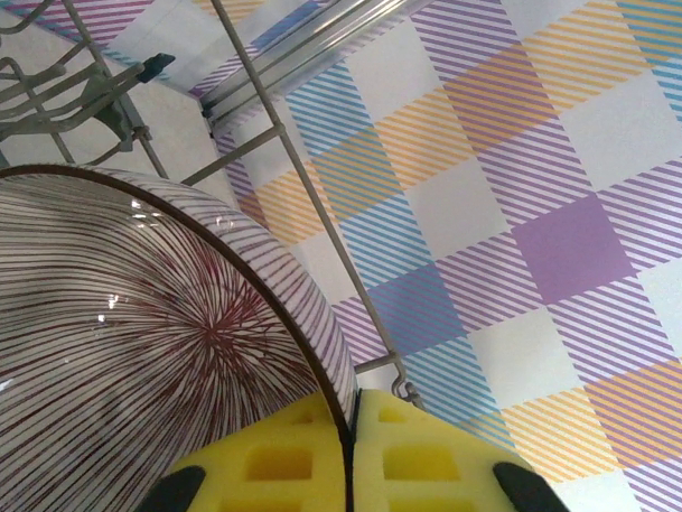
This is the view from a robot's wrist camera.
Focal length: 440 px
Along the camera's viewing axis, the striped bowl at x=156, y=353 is 14 cm out.
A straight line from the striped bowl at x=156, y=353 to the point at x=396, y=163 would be 41 cm long.
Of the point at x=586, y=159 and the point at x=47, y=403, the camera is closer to the point at x=47, y=403.
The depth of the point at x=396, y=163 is 51 cm.
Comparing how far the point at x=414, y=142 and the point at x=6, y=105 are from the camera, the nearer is the point at x=6, y=105.
